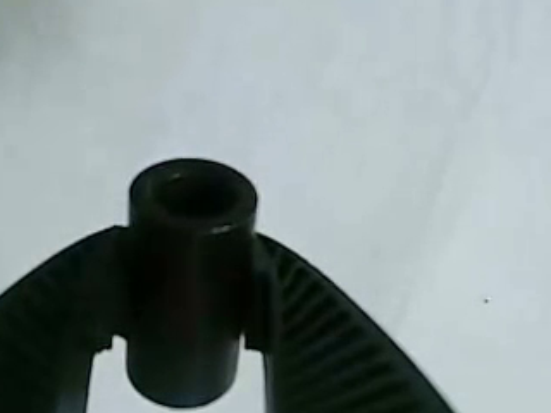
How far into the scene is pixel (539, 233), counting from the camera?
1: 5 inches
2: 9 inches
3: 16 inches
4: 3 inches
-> 2
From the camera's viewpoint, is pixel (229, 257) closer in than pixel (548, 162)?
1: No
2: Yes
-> 2
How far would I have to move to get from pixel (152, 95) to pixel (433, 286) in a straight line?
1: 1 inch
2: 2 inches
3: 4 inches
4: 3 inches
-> 3
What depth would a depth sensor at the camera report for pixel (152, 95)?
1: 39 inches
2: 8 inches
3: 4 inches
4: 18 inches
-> 2
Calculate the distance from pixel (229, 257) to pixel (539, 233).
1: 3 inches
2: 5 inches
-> 2
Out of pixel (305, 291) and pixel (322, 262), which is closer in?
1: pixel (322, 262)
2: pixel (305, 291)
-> 2
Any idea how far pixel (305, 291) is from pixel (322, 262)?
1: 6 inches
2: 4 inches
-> 2
